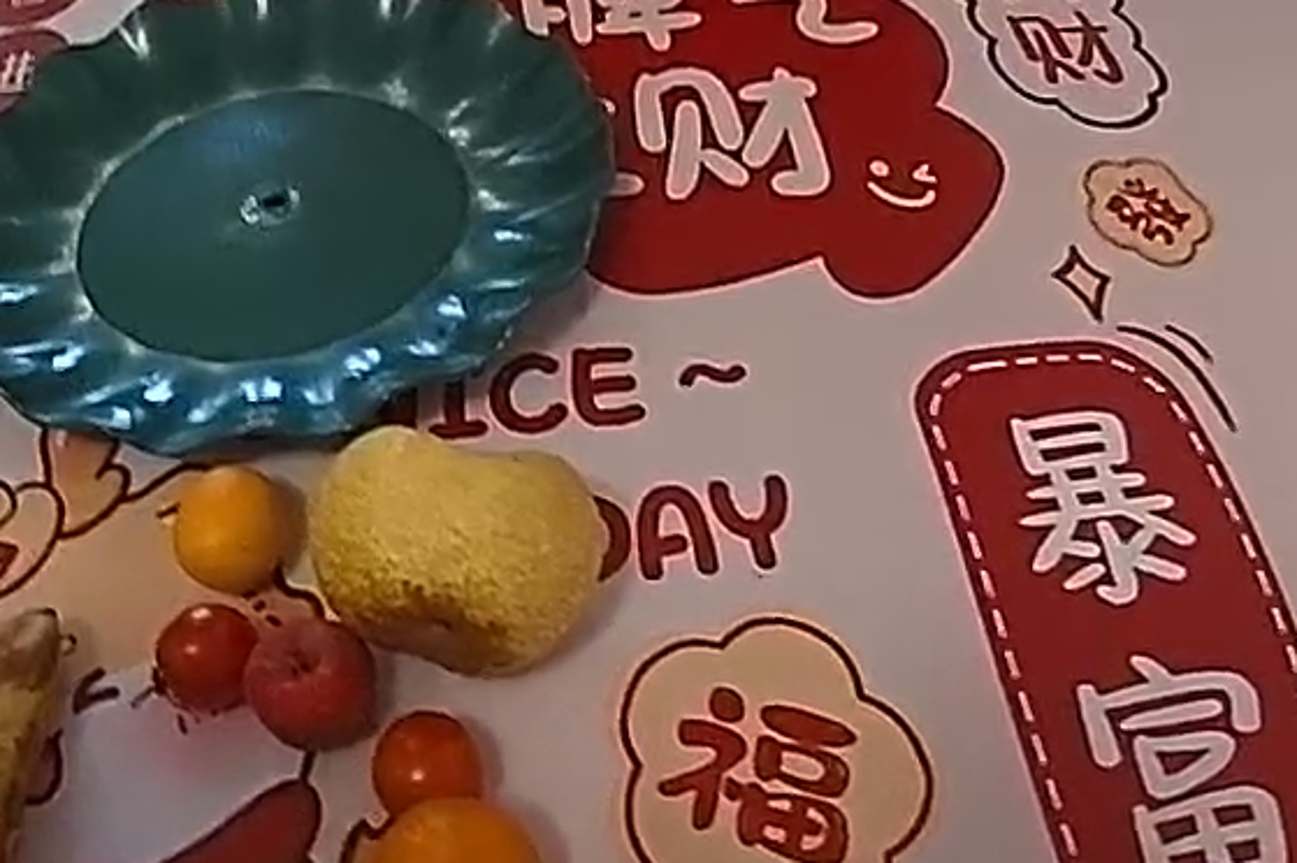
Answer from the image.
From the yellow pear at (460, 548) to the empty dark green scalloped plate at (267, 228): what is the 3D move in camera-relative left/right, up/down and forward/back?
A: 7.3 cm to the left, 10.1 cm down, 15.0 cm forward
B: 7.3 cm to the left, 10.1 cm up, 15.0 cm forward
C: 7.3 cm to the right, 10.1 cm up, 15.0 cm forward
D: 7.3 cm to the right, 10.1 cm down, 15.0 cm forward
B
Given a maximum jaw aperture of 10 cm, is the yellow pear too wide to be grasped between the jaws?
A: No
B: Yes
A
